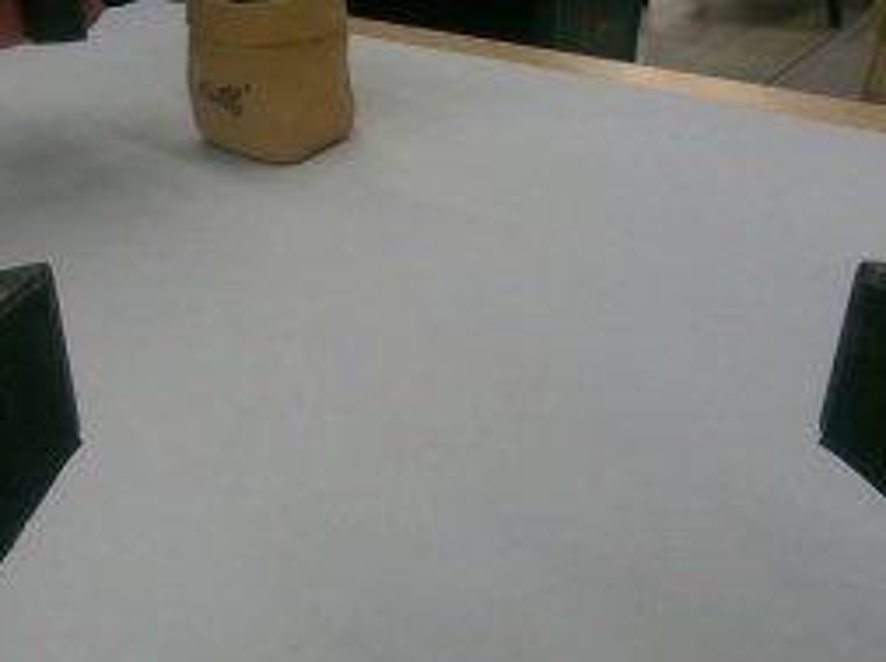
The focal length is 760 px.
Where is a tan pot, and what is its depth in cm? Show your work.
Location: (267, 47)
Opposite edges: (186, 72), (344, 62)
Span in the image = √((344 − 186)² + (72 − 62)²) = 158 px
True span ≈ 7.7 cm
Depth = focal length × true span / span in the image = 760 × 7.7 / 158 = 37.0 cm
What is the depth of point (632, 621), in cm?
16.2
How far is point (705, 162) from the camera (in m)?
0.35
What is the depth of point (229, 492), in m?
0.20
